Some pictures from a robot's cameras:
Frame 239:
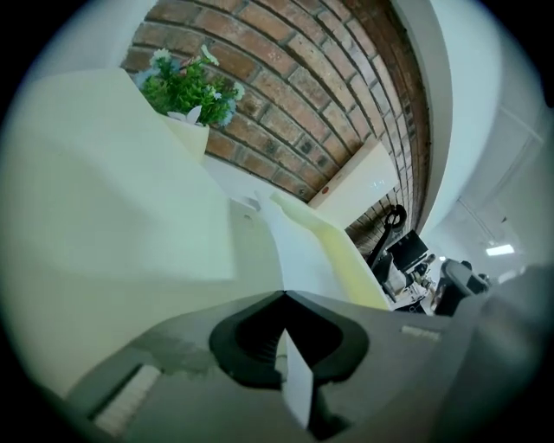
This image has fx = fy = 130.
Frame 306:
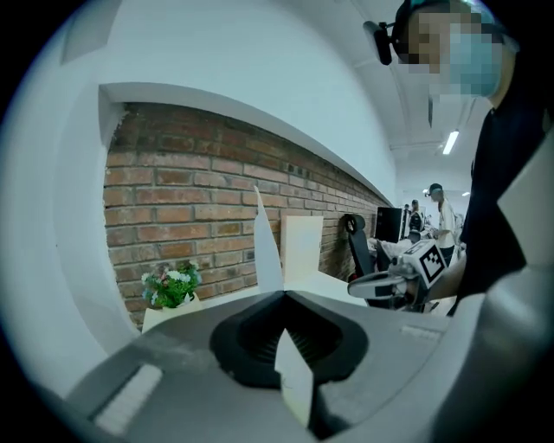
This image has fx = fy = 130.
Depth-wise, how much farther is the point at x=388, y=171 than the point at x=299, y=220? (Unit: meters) 1.273 m
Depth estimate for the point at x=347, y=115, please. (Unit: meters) 0.683 m
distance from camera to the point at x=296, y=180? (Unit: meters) 0.657 m
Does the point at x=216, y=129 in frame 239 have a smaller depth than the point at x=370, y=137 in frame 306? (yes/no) Yes
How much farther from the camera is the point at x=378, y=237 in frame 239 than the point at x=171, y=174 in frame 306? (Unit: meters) 0.784 m
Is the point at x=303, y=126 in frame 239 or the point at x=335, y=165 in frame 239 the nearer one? The point at x=303, y=126 in frame 239
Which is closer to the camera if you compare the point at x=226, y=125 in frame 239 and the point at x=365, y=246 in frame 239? The point at x=226, y=125 in frame 239
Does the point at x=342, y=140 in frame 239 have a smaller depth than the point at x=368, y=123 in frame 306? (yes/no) Yes
